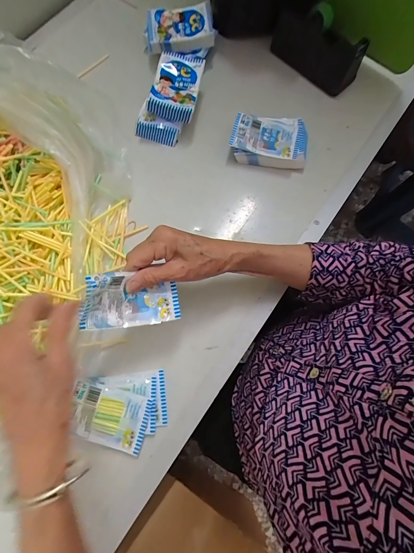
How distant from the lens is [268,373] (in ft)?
1.315

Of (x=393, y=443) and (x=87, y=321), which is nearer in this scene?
(x=393, y=443)

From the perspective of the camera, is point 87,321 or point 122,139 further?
point 122,139

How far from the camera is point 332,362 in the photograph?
11.65 inches

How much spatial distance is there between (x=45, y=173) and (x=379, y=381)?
48.1 centimetres

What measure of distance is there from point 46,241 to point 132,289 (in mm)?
169

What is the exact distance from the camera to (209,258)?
30.4 cm

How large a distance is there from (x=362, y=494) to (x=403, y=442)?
46 millimetres

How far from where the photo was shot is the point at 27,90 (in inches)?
15.39

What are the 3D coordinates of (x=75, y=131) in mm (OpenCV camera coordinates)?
(-183, -201, 404)

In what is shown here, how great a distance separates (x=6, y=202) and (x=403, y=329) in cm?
48.6

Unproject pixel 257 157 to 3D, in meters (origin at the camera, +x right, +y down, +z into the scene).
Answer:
(0.078, -0.183, 0.449)

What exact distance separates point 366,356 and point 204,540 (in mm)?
394

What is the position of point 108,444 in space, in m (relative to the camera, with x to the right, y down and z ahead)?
(-0.116, 0.199, 0.345)

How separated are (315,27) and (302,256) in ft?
1.436

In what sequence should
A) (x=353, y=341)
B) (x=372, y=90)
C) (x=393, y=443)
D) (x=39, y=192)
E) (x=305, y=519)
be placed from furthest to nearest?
(x=372, y=90)
(x=39, y=192)
(x=353, y=341)
(x=305, y=519)
(x=393, y=443)

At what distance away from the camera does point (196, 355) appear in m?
0.390

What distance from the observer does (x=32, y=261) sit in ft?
1.235

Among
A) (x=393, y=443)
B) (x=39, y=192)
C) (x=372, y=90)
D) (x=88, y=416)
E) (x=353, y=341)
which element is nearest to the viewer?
(x=393, y=443)

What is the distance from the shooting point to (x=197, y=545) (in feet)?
1.417

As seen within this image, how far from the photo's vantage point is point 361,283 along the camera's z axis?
1.164 ft

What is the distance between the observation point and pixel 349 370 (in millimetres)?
269

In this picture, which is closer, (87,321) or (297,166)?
(87,321)
